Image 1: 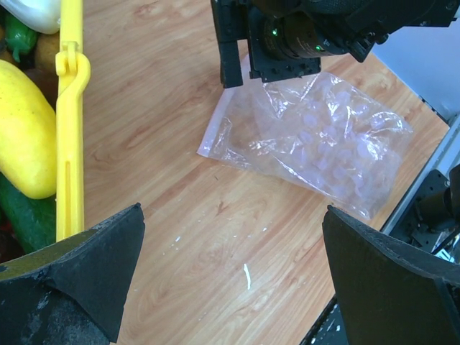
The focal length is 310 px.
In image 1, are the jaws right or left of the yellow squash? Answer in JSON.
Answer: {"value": "right"}
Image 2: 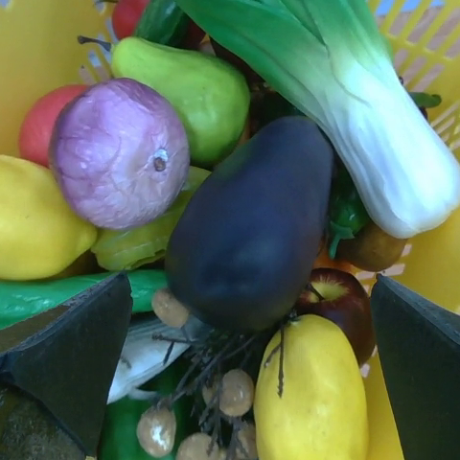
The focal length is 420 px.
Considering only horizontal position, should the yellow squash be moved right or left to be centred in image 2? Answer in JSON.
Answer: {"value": "left"}
